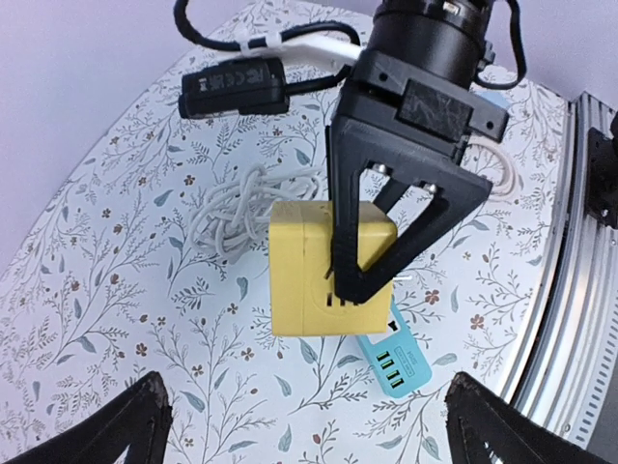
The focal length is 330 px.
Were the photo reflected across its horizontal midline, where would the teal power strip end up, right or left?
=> right
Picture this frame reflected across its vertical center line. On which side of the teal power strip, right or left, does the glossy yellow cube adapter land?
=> right
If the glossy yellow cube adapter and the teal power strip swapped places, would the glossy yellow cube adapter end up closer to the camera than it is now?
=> no
